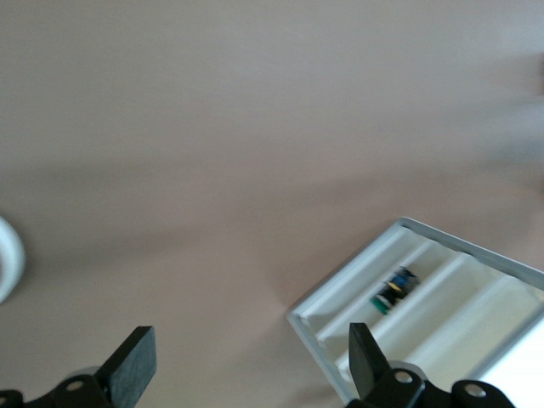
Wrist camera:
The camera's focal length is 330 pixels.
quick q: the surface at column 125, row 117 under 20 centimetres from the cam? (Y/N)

N

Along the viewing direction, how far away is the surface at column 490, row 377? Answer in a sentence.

The scene depth at the surface at column 490, row 377 is 38 centimetres.

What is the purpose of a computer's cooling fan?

It moves air over the components to carry away heat and prevent overheating.

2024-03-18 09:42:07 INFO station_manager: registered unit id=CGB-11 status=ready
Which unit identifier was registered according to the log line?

CGB-11

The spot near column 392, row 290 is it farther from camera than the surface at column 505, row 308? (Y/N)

Y

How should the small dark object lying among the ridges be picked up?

Gently, avoiding the raised ridges.

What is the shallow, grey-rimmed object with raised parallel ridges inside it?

A ribbed tray.

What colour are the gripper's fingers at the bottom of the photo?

Black or dark grey.

